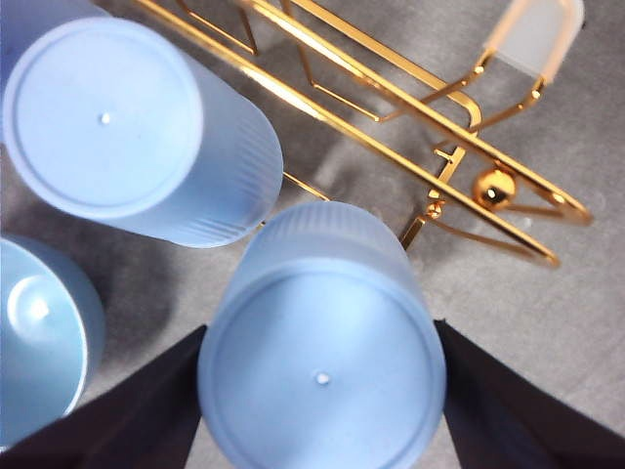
[request] How far from the camera would you say the spot at (551,58) is, in cm? Digits only.
[reply] 11.8
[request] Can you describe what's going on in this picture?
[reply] A gripper with dark fingers holds a light blue plastic cup base-up, with more blue cups and a gold wire rack on a grey surface around it.
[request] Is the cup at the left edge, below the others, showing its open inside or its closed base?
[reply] It is showing its open inside.
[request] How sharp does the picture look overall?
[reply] Somewhat soft and grainy
[request] Depth-wise, the spot at (445,305) or the cup at (322,381): which comes first?
[reply] cup at (322,381)
[request] I'd like the distance from the camera to the spot at (206,27). Measure in cm. Digits only.
[reply] 25.9
